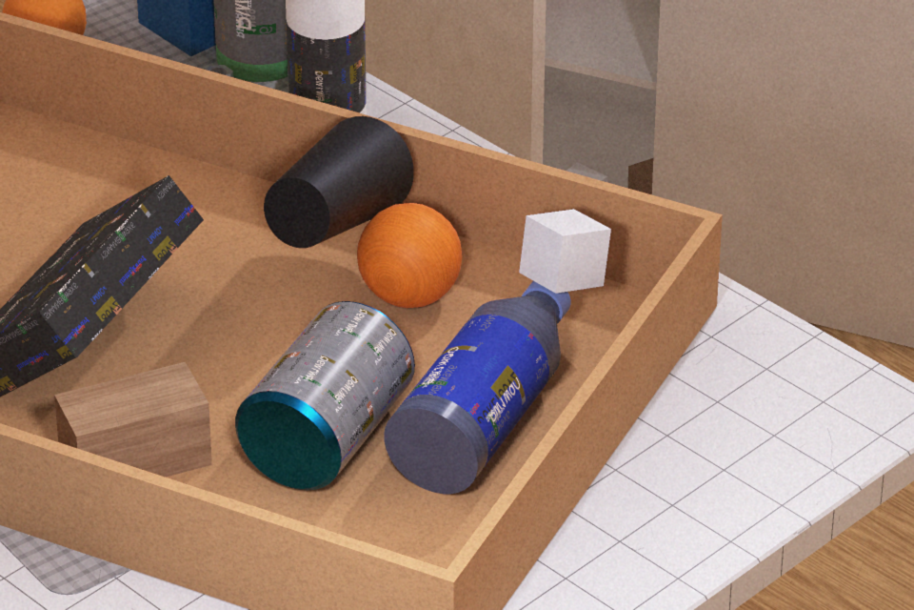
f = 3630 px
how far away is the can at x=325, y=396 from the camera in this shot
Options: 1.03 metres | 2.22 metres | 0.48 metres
2.22 metres
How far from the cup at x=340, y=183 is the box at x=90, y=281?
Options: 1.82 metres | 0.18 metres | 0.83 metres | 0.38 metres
0.18 metres
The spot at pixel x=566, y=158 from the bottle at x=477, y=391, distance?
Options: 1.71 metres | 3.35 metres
1.71 metres
